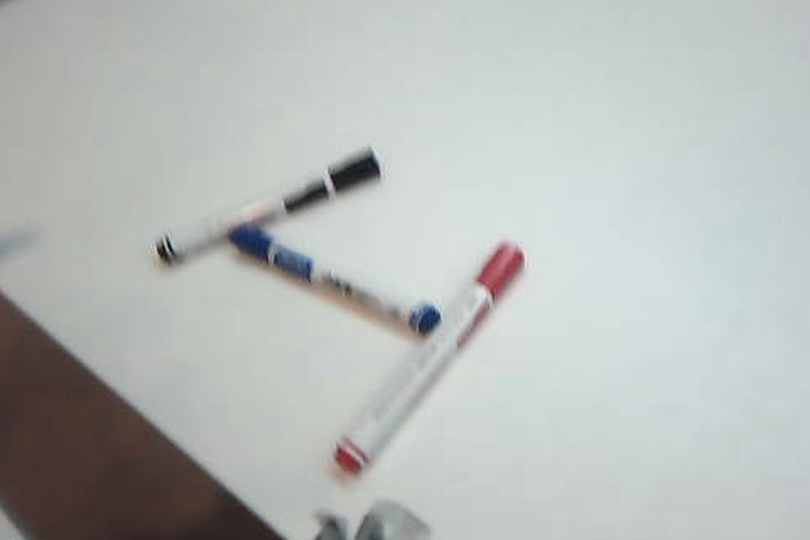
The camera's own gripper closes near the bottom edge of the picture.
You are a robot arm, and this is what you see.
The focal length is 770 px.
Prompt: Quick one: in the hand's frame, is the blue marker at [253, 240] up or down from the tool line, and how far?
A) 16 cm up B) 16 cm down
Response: B

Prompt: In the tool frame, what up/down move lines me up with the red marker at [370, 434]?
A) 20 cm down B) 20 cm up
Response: A

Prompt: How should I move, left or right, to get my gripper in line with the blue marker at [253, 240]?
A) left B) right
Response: A

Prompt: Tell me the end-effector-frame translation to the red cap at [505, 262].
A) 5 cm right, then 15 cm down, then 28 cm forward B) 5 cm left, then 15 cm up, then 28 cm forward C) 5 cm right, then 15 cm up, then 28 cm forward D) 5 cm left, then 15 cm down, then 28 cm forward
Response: A

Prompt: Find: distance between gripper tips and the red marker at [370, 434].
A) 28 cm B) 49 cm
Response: A

